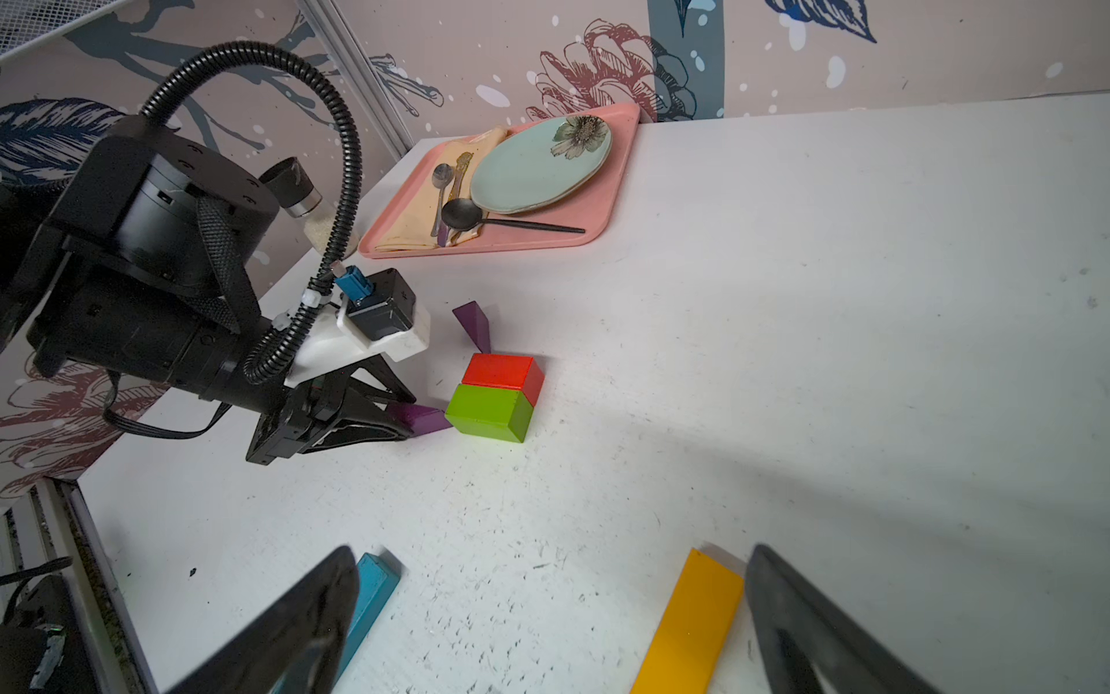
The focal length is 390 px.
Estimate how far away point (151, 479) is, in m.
0.439
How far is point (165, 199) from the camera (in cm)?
18.4
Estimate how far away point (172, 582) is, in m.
0.344
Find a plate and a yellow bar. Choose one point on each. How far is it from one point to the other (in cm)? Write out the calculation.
Plate: at (537, 167), depth ≈ 53.1 cm
Yellow bar: at (680, 661), depth ≈ 19.2 cm
Gap in the image plane ≈ 37.9 cm
Depth gap = 53.1 - 19.2 = 33.9 cm
Distance = sqrt(gap in the image plane^2 + depth gap^2) = sqrt(37.9^2 + 33.9^2) = 50.8 cm
